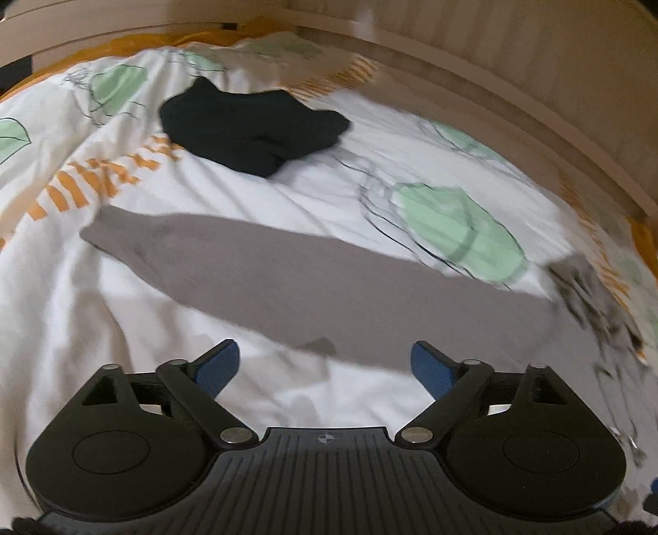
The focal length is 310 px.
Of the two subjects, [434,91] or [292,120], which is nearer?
[292,120]

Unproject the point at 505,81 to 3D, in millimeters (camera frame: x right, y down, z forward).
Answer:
(623, -669, 755)

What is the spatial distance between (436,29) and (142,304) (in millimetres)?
1179

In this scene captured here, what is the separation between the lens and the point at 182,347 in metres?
0.182

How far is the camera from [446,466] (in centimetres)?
4.9

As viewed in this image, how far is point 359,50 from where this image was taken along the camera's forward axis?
0.903 m

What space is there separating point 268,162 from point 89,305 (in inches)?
10.12

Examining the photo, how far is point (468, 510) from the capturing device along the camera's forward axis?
37 mm

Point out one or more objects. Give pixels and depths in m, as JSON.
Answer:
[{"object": "wooden rail", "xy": [495, 91], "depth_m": 0.792}, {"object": "black folded garment", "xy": [251, 127], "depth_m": 0.350}]

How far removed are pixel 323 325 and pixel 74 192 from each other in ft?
0.922

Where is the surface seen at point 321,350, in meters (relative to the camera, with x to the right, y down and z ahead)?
(-0.002, 0.054, 0.215)

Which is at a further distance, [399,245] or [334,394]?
[399,245]

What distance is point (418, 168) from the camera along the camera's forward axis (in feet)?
1.651

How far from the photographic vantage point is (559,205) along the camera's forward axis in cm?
60.5

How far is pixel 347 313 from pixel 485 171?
512 millimetres

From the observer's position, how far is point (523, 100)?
2.502ft

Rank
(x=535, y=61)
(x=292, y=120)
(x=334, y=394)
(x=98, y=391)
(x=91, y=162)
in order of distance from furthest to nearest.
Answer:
1. (x=535, y=61)
2. (x=292, y=120)
3. (x=91, y=162)
4. (x=334, y=394)
5. (x=98, y=391)

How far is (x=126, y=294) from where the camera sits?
7.72 inches
